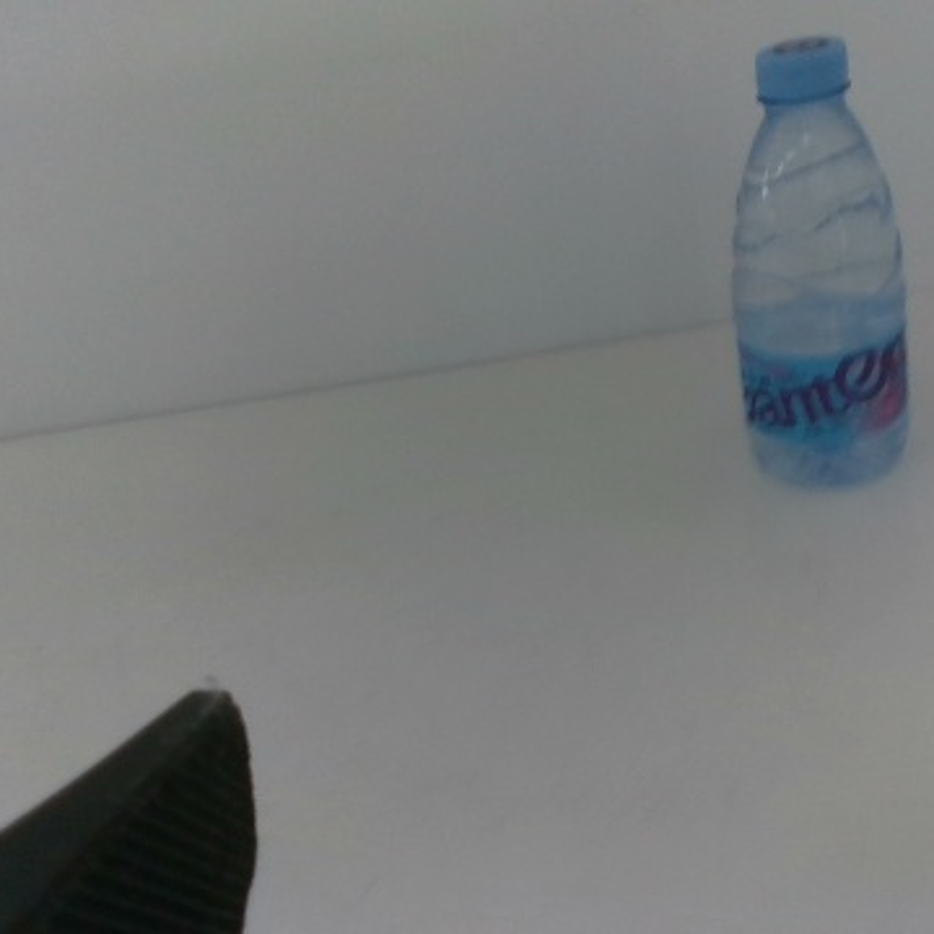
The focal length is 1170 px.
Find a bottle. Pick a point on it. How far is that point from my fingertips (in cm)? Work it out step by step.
Where the fingertips would meet: at (600, 789), depth ≈ 11.9 cm
Bottle: at (818, 286), depth ≈ 43.2 cm
Ahead = object depth - fingertip depth = 43.2 - 11.9 = 31.3 cm
Right of the fingertips ≈ 10.0 cm
Down from the fingertips ≈ -10.1 cm
Distance = √(ahead² + right² + down²) = √(31.3² + 10.0² + (-10.1)²) = 34.4 cm
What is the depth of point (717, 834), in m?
0.33
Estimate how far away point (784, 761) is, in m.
0.34
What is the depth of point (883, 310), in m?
0.44
